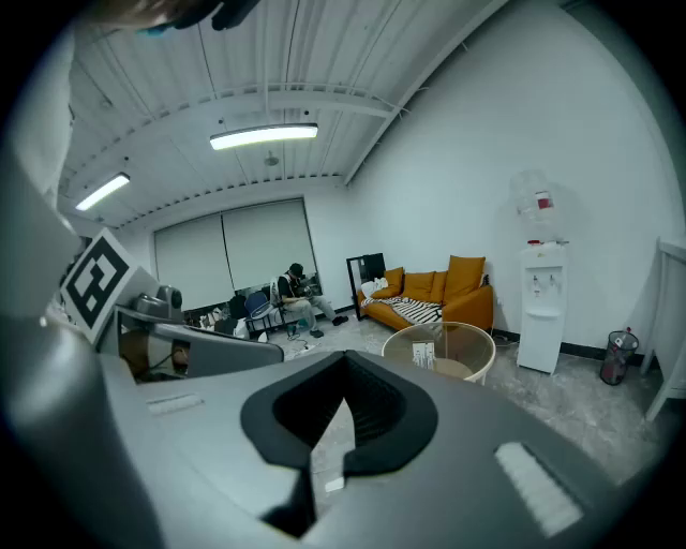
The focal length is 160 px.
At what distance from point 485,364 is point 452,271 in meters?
0.985

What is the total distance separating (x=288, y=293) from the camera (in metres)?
2.330

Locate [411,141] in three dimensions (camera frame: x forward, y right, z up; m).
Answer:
(1.489, 0.763, 1.502)

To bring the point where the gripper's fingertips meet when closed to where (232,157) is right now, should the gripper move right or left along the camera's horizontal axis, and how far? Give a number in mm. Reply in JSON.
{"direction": "left", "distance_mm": 1599}

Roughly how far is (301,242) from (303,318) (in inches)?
58.83

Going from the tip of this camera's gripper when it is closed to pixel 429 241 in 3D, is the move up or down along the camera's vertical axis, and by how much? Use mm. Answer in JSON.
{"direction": "up", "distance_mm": 386}

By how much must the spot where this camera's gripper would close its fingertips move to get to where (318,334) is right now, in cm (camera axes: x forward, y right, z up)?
(206.3, -35.6, -82.8)

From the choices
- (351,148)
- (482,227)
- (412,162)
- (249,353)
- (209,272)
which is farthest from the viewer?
(209,272)

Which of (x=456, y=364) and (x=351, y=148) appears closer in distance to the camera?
(x=456, y=364)

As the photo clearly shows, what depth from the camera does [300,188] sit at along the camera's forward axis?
2920 millimetres

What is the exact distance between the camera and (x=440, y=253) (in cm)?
157.8

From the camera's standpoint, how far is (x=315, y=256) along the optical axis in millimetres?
3014

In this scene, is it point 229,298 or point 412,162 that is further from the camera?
point 229,298

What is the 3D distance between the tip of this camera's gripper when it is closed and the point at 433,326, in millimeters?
1109

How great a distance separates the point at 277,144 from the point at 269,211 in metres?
1.387

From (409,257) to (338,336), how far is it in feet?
4.640

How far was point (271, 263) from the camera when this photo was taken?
294.1cm

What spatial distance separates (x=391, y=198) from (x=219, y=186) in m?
2.968

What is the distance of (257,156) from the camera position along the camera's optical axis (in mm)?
1920

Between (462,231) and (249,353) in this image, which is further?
(462,231)

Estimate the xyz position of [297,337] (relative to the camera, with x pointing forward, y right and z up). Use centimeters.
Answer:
(226.4, -70.6, -98.4)

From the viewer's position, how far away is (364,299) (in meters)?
2.335

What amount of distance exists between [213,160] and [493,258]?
345.7 cm

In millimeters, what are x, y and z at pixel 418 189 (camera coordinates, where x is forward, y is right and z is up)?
(1635, 840, 935)

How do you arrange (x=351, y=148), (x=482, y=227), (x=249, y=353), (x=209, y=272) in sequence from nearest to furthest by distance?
1. (x=249, y=353)
2. (x=482, y=227)
3. (x=351, y=148)
4. (x=209, y=272)

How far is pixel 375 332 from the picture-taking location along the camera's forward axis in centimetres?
192.9

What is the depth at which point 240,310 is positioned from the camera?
2585mm
